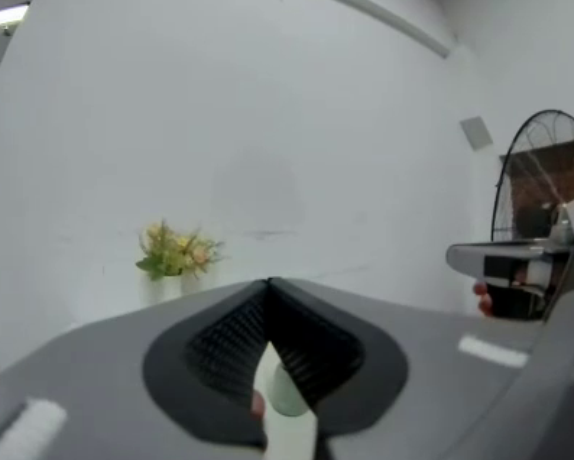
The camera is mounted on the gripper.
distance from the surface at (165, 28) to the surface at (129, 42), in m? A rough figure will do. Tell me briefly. The distance from the surface at (165, 28) to the surface at (129, 42) is 0.13 m.
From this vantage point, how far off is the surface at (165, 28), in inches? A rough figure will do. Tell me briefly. The range from the camera to the surface at (165, 28) is 17 in.
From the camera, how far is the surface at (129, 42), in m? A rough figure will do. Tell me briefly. Along the camera's viewing axis, the surface at (129, 42) is 0.40 m out.
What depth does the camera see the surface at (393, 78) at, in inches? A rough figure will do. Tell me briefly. The surface at (393, 78) is at a depth of 32 in.
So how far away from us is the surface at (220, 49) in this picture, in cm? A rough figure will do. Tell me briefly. The surface at (220, 49) lies at roughly 52 cm from the camera.
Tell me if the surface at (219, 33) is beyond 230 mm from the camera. yes
